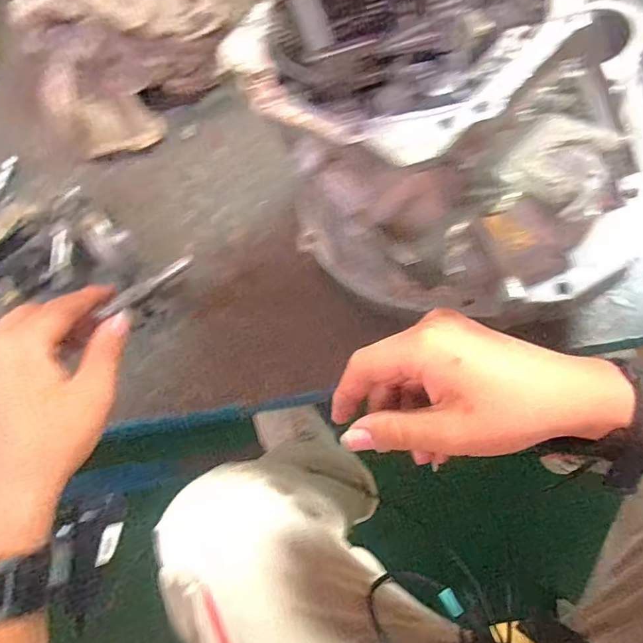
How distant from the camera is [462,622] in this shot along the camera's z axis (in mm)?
469

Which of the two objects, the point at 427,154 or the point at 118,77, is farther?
the point at 118,77

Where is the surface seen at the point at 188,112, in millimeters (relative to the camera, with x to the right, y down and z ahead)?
(-137, -231, 588)

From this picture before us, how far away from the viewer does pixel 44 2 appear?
22.04 inches

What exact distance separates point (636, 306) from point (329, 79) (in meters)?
0.342

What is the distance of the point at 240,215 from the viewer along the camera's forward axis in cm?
53.5

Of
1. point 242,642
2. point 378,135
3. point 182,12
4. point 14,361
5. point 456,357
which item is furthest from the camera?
point 182,12

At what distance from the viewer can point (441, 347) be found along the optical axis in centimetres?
25.0

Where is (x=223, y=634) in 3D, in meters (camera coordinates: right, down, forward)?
(-0.065, 0.227, 0.364)

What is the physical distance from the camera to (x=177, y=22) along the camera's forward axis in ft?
1.831

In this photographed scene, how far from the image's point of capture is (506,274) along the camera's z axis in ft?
1.187

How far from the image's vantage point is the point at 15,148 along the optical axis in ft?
2.035

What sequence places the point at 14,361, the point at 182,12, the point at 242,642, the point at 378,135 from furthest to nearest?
1. the point at 182,12
2. the point at 242,642
3. the point at 14,361
4. the point at 378,135

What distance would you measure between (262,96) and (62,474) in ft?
0.867

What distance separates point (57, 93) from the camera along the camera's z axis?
1.928 feet

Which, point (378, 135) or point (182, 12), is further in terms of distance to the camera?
point (182, 12)

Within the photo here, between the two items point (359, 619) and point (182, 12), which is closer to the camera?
point (359, 619)

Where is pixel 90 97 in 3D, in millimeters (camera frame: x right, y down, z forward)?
(-236, -239, 587)

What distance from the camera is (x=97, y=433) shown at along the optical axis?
336 millimetres

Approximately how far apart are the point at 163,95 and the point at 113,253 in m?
0.222

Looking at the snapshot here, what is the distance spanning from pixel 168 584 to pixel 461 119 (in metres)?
0.380

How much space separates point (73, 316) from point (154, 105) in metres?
0.328

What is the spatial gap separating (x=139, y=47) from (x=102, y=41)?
35 mm
